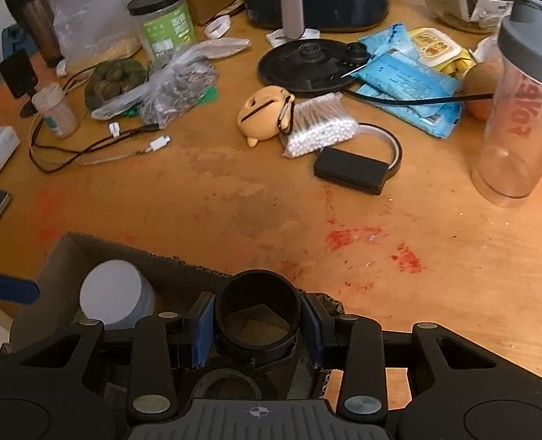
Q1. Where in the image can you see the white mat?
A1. Not in the image

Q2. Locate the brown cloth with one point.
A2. No brown cloth in this image

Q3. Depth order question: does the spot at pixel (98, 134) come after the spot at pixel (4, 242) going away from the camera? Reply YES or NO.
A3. YES

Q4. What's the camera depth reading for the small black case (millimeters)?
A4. Around 332 mm

